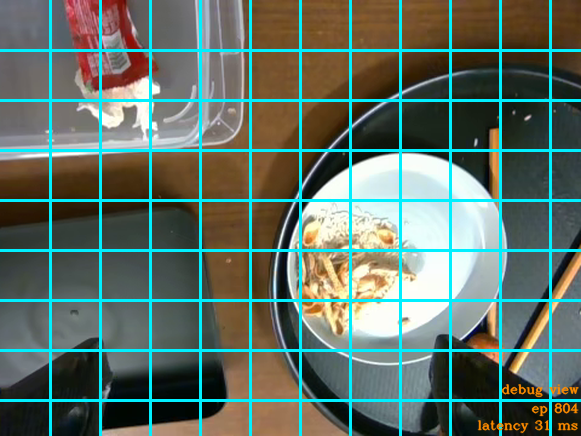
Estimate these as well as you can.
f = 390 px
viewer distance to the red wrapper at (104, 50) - 27.3cm
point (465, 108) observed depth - 33.1cm
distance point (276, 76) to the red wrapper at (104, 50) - 13.0cm
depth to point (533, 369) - 38.7cm
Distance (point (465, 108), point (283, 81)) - 15.2cm
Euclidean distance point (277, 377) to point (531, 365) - 24.6cm
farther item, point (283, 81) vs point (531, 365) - Point (531, 365)
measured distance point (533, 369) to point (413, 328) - 13.0cm
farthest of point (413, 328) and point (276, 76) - Point (413, 328)
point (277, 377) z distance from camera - 37.3cm
